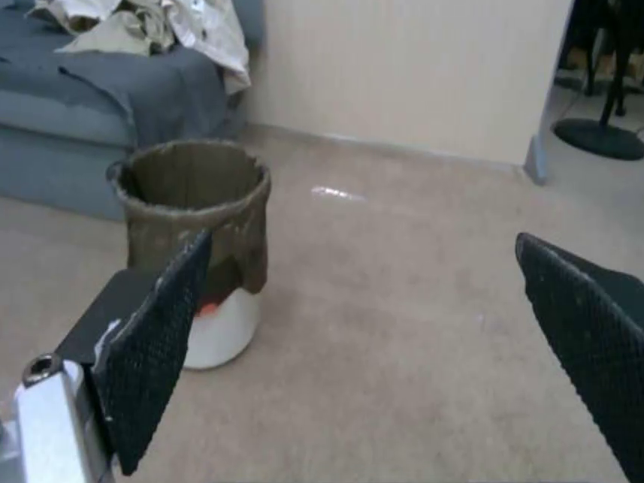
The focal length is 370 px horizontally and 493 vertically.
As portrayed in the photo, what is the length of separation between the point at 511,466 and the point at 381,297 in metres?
0.35

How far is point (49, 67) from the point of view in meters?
0.84

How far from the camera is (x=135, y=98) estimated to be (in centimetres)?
84.6

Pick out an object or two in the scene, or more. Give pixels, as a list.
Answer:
- trash can [195, 217]

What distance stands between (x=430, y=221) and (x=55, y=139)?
3.309ft

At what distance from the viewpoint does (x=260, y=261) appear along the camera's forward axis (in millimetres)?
611

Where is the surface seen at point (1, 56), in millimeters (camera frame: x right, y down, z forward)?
(-764, -331, 866)

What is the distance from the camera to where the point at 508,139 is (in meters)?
1.41

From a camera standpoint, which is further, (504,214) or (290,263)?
(504,214)

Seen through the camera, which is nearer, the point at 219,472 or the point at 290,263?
the point at 219,472

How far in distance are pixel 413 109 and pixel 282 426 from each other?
3.725ft

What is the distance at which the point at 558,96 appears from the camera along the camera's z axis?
2.33m

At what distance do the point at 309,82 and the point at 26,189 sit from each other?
0.97 m

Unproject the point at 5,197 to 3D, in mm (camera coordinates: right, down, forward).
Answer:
(-882, -93, 1012)

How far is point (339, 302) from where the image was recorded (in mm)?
799

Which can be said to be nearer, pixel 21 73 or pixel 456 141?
pixel 21 73

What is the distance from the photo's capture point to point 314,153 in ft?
4.55

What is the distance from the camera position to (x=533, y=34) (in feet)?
4.18
